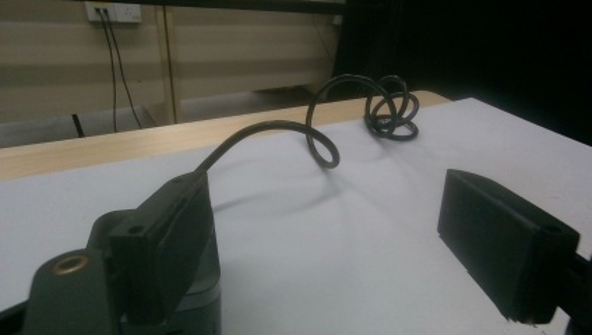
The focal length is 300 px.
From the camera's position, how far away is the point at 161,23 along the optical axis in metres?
1.197

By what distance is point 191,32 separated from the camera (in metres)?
1.305

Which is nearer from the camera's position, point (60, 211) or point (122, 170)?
point (60, 211)

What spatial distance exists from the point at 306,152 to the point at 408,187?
0.383 ft

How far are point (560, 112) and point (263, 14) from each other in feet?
4.033

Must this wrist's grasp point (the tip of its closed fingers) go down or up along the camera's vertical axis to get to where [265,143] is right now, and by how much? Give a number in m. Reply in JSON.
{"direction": "up", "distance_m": 0.036}

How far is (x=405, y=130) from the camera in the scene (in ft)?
1.419

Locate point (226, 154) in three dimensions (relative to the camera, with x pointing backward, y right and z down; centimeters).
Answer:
(-32.2, -7.4, -1.5)

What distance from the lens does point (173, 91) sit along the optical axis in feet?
4.543

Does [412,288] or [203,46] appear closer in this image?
[412,288]

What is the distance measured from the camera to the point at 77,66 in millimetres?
1103

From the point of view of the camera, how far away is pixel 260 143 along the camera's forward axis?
1.151ft

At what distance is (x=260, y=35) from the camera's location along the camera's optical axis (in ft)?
4.923

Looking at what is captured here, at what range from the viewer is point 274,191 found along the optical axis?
283 millimetres

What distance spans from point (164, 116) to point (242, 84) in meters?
0.423

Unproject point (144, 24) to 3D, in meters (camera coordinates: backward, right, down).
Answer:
(-1.165, -0.588, -0.556)

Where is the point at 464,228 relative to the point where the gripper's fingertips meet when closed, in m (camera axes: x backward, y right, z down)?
(0.026, 0.039, 0.010)

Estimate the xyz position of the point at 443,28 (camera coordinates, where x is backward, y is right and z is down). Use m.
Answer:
(-1.068, 0.521, -0.494)

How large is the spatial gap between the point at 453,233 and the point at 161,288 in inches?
3.19

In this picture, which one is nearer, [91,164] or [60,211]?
[60,211]

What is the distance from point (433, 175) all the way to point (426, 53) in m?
0.984

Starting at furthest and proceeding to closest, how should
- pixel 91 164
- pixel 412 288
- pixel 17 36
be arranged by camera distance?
1. pixel 17 36
2. pixel 91 164
3. pixel 412 288

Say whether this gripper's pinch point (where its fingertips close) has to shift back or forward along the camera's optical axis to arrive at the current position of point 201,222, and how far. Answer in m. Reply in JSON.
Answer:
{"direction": "back", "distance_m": 0.026}

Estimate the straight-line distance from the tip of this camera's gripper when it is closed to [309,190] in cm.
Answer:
17.9

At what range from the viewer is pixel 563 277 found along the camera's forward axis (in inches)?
2.61

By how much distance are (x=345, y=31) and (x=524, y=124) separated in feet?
3.609

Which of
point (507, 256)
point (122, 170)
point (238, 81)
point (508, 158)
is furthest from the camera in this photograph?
point (238, 81)
